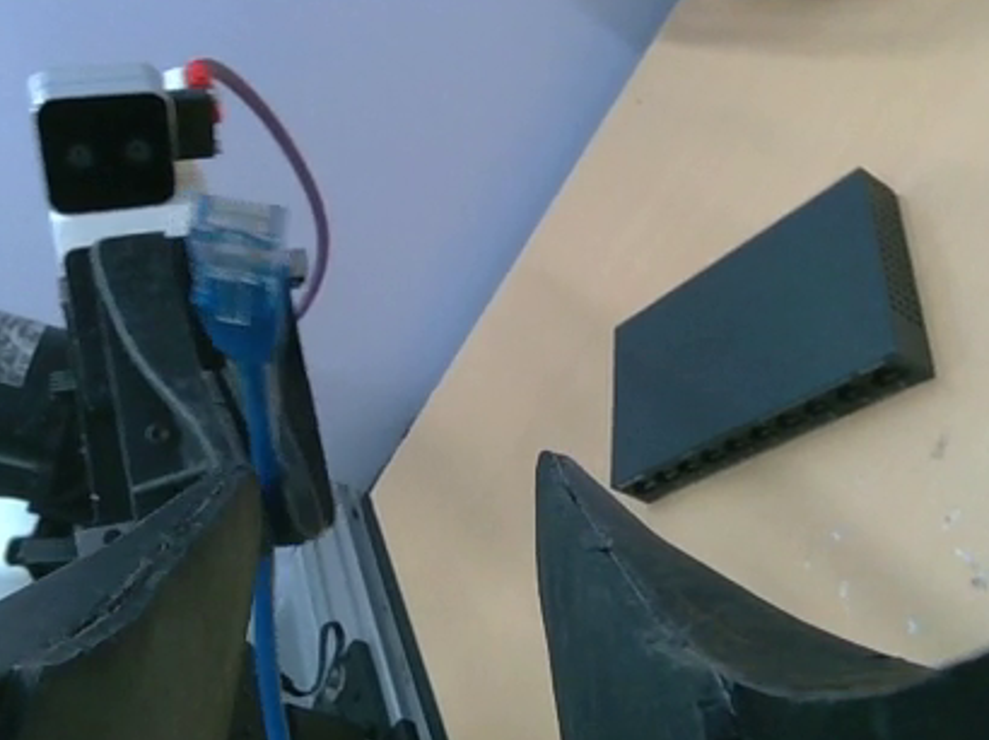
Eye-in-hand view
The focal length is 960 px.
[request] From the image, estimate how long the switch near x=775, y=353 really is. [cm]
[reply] My estimate is 15.7cm.
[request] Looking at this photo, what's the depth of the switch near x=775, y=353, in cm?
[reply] I'd say 40.7cm.
